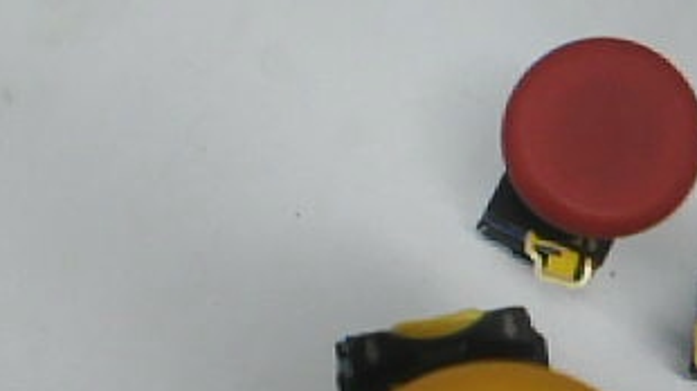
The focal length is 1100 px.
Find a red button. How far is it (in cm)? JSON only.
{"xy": [601, 138], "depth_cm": 20.5}
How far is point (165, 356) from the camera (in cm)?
27.2
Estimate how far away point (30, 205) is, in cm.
27.2
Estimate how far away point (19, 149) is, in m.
0.273
